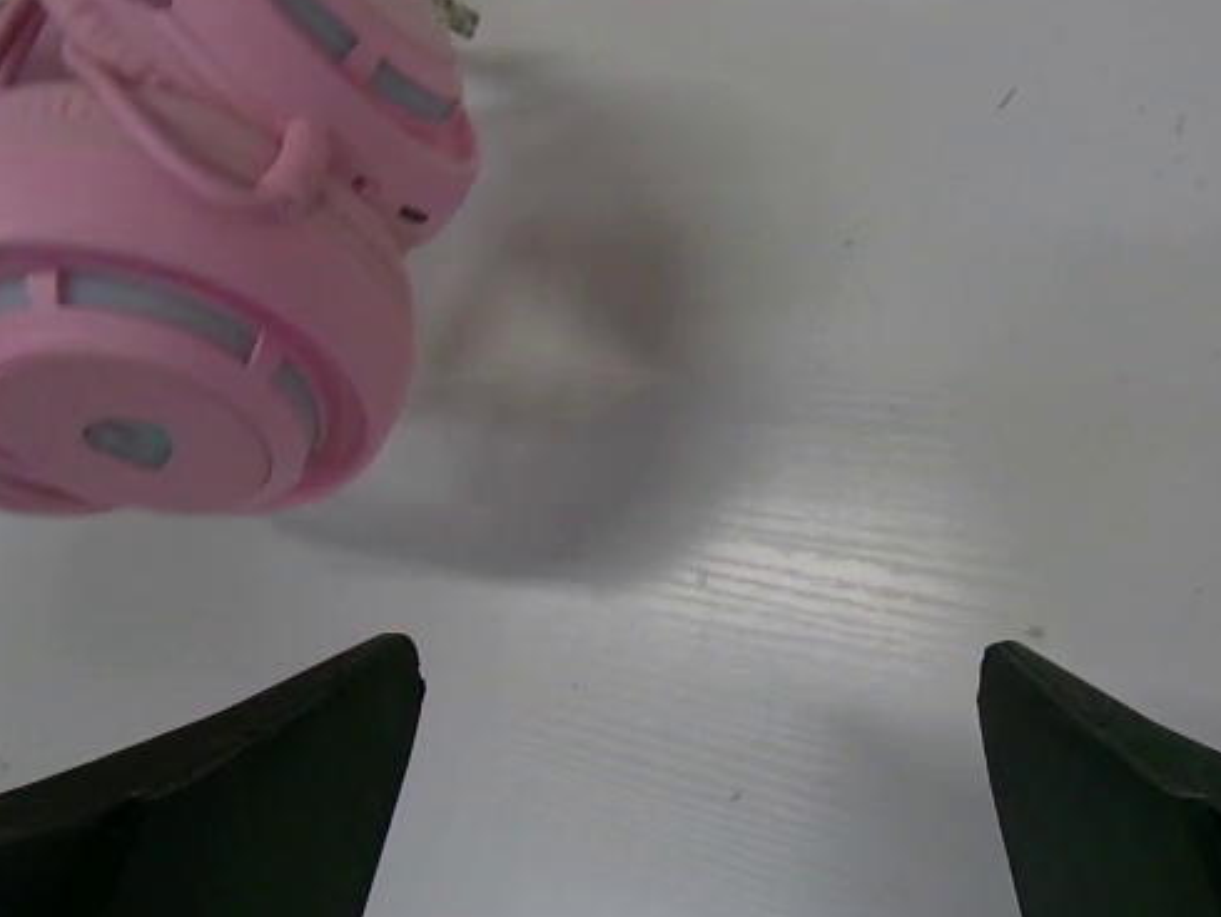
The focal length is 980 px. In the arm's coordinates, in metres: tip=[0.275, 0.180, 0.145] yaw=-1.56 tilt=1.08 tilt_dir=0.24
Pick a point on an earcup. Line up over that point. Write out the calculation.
Earcup: pixel (130, 345)
Where the gripper would land: (894, 680)
Offset right in the image ≈ -0.105 m
Offset up in the image ≈ 0.058 m
Image right, in the arm's axes = (cos(yaw), sin(yaw)) = (cos(-1.56), sin(-1.56)) = (0.011, -1.000)
Image up, in the arm's axes = (-sin(yaw), cos(yaw)) = (1.000, 0.011)
Move = offset right × image right + offset up × image up = -0.105 × (0.011, -1.000) + 0.058 × (1.000, 0.011) = (0.057, 0.106) m
Target = tip + move = (0.275, 0.180) + (0.057, 0.106) = (0.332, 0.286) m
Distance to move = √(0.057² + 0.106²) = 0.120 m
Already lined up (within 0.02 m)? 0.120 ≥ 0.02, so no
